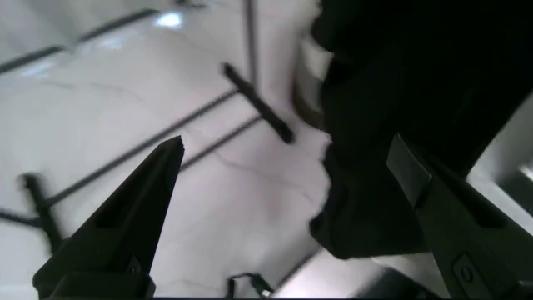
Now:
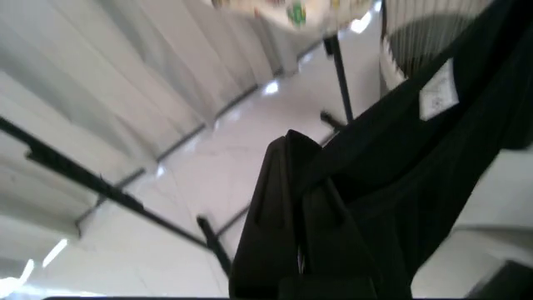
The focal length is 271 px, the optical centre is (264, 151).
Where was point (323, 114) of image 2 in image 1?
[227, 67]
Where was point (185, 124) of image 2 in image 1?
[29, 39]
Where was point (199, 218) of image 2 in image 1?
[28, 177]
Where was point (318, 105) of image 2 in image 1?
[222, 56]
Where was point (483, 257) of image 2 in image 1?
[366, 264]
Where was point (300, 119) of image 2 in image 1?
[198, 68]
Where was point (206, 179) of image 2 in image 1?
[51, 122]
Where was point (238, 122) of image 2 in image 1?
[116, 52]
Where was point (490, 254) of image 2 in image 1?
[372, 261]
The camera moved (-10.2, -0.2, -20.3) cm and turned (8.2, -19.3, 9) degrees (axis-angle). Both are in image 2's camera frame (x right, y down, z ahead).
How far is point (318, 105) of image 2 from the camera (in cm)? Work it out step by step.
In image 1: (222, 56)
Lens distortion: small
Without the rotation = (222, 56) rotated by (-8.2, 19.3, -9) degrees = (303, 98)
Disparity in x = 303 - 318 = -15 px
Pixels from centre = 303 - 264 = 39 px
Depth = (focal length * move right - pixels from centre * move ahead) / disparity = (271 * (-10.2) - 39 * (-20.3)) / (-15) = (-2764.2 - (-791.7)) / (-15) = -1972.5 / (-15) = 131.5 cm
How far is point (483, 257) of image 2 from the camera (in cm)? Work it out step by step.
In image 1: (366, 264)
Lens distortion: small
Without the rotation = (366, 264) rotated by (-8.2, 19.3, -9) degrees = (534, 316)
Disparity in y = 316 - 257 = 59 px
Pixels from centre = 316 - 151 = 165 px
Depth = (focal length * move down - pixels from centre * move ahead) / disparity = (271 * (-0.2) - 165 * (-20.3)) / 59 = (-54.2 - (-3349.5)) / 59 = 3295.3 / 59 = 55.9 cm
